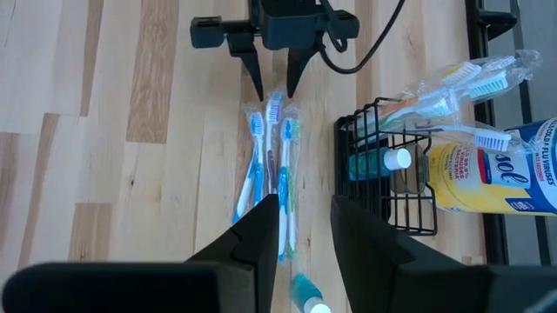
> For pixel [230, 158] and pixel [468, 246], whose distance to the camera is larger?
pixel [468, 246]
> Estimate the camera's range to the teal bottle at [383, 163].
around 32.7 centimeters
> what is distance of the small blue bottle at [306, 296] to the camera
around 30.2 centimeters
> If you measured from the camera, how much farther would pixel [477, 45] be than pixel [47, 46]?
around 16.4 centimeters
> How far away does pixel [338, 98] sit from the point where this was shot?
around 42.0 centimeters
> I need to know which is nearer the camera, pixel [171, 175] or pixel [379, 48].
pixel [171, 175]
